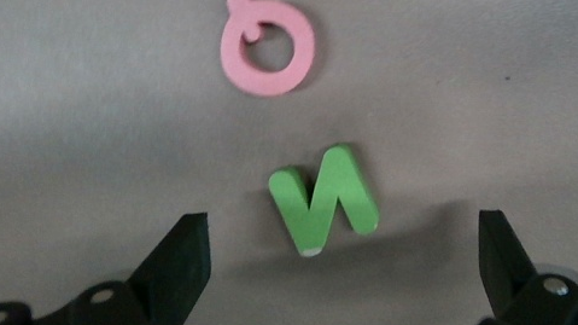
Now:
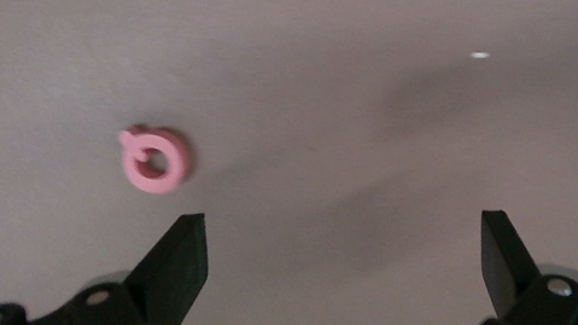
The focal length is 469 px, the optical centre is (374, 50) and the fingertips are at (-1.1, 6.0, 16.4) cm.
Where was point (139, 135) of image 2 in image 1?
[259, 1]
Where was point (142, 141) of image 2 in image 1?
[262, 11]
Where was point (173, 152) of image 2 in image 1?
[301, 37]
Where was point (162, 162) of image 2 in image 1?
[275, 52]
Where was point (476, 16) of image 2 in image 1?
out of view
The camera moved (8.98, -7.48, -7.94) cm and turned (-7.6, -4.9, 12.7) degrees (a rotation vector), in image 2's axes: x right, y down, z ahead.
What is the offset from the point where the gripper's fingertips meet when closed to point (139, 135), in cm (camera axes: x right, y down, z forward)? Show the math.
In image 1: (259, 1)
Lens distortion: small
With the camera's turn undone = (259, 1) rotated by (7.6, 4.9, -12.7) degrees = (284, -39)
Disparity in y = -39 - 135 = -174 px
Pixels from centre = -39 - 50 = -89 px
Depth = (focal length * move down - pixels from centre * move ahead) / disparity = (469 * (-7.48) - (-89) * (-7.94)) / (-174) = (-3508.12 - 706.66) / (-174) = -4214.78 / (-174) = 24.2 cm
Right of the camera ≈ -12.2 cm
Down from the camera ≈ 4.5 cm
From the fingertips = (right, down, depth) - fingertips = (-12.2, 4.5, 24.2) - (-1.1, 6.0, 16.4) = (-11.1, -1.5, 7.8) cm
Between the fingers? no
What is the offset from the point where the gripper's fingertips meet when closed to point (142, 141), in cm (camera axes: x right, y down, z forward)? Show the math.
In image 1: (262, 11)
Lens distortion: small
With the camera's turn undone = (262, 11) rotated by (7.6, 4.9, -12.7) degrees = (289, -30)
Disparity in y = -30 - 141 = -171 px
Pixels from centre = -30 - 50 = -80 px
Depth = (focal length * move down - pixels from centre * move ahead) / disparity = (469 * (-7.48) - (-80) * (-7.94)) / (-171) = (-3508.12 - 635.2) / (-171) = -4143.32 / (-171) = 24.2 cm
Right of the camera ≈ -12.1 cm
Down from the camera ≈ 4.8 cm
From the fingertips = (right, down, depth) - fingertips = (-12.1, 4.8, 24.2) - (-1.1, 6.0, 16.4) = (-11.0, -1.2, 7.8) cm
Between the fingers? no
